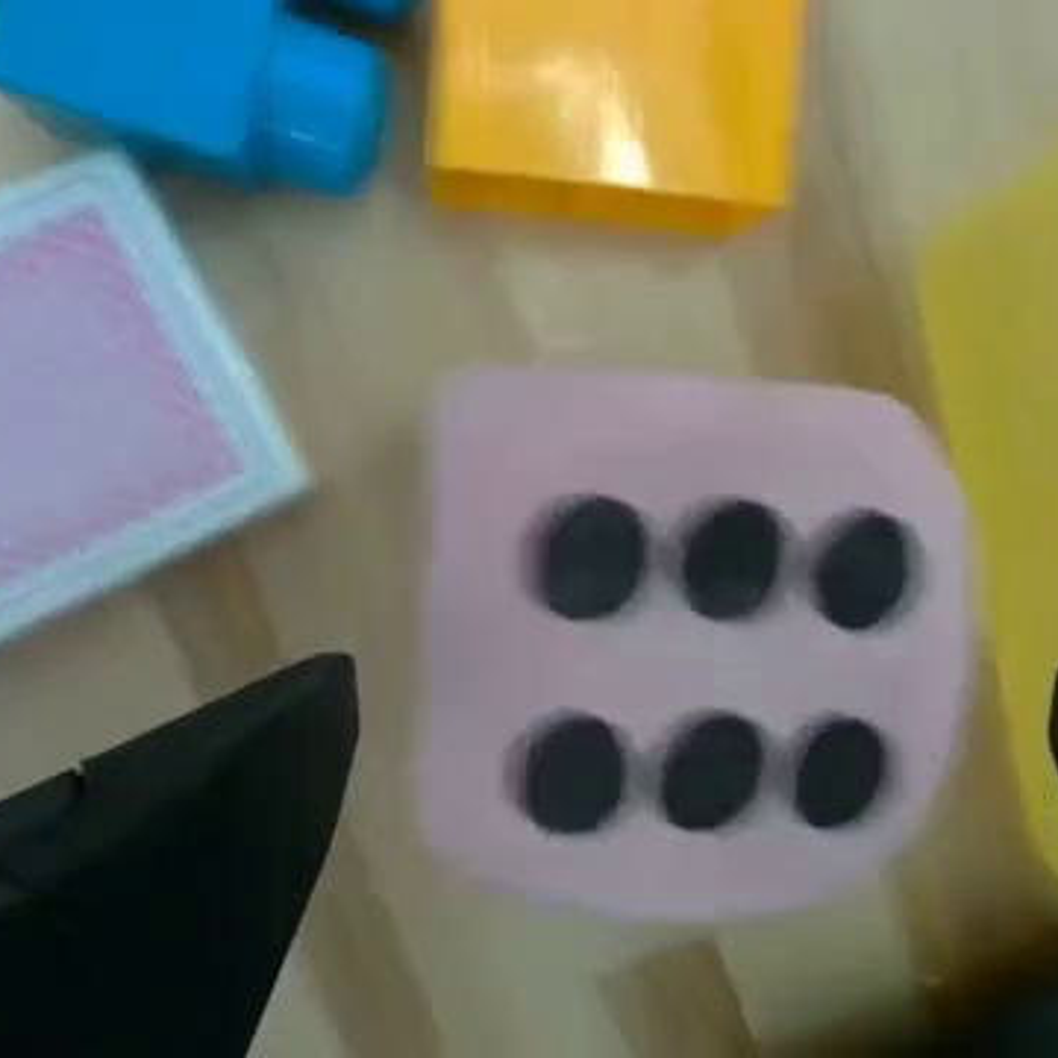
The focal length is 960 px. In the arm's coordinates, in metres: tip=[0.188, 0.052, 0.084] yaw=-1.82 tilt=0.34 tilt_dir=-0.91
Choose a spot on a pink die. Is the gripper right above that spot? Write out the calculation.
Pink die: pixel (700, 630)
Going straight down, the gripper lands at: (667, 658)
Offset right in the picture ~ 0.005 m
Offset up in the picture ~ 0.004 m
Picture right, in the arm's axes = (cos(yaw), sin(yaw)) = (cos(-1.82), sin(-1.82)) = (-0.247, -0.969)
Picture up, in the arm's axes = (-sin(yaw), cos(yaw)) = (0.969, -0.247)
Move = offset right * picture right + offset up * picture up = 0.005 * (-0.247, -0.969) + 0.004 * (0.969, -0.247) = (0.003, -0.006) m
Goal = tip + move = (0.188, 0.052) + (0.003, -0.006) = (0.191, 0.046) m
Distance to move = sqrt(0.003**2 + (-0.006)**2) = 0.007 m
Lined up (within 0.02 m)? 0.007 < 0.02, so yes
